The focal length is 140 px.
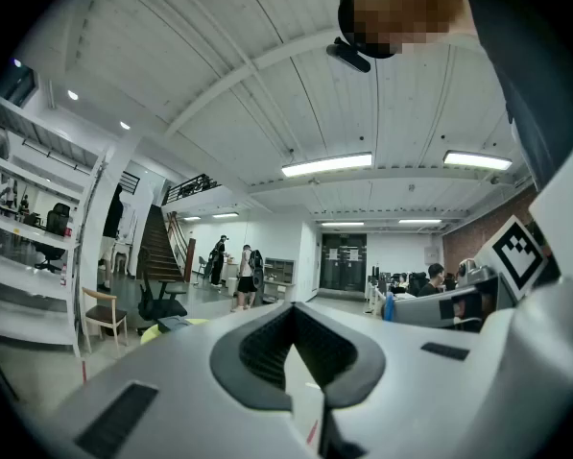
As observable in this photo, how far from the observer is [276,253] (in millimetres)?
3812

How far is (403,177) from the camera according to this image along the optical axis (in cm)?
187.8

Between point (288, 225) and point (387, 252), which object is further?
point (387, 252)

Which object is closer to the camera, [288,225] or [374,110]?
[374,110]

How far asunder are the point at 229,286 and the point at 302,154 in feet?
10.151

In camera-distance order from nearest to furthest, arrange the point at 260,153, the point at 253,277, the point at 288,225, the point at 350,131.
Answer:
1. the point at 350,131
2. the point at 260,153
3. the point at 253,277
4. the point at 288,225

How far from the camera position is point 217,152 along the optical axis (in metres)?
2.113

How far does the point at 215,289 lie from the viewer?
127.32 inches

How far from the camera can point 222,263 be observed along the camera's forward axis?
391.4cm

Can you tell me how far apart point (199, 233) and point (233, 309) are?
12.613 ft

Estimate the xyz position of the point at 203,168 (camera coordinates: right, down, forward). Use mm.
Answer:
(-1418, -1053, 2212)

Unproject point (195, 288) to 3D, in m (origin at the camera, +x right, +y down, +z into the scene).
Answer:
(-2.139, 1.369, 2.934)

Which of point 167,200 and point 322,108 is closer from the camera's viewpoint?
point 322,108

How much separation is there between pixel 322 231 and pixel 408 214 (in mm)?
3085

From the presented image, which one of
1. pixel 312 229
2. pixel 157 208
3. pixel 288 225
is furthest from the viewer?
pixel 157 208

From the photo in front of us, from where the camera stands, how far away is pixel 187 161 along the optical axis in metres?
1.957

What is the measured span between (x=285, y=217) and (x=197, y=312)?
3.038 metres

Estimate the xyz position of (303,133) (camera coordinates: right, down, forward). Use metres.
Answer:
(0.218, -1.244, 1.686)

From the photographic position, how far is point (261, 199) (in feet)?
12.053

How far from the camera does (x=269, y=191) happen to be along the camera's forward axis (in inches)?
114.18

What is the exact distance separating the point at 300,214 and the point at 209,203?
2.719 meters

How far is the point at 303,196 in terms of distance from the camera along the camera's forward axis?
11.213 ft

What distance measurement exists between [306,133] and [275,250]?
287.0cm
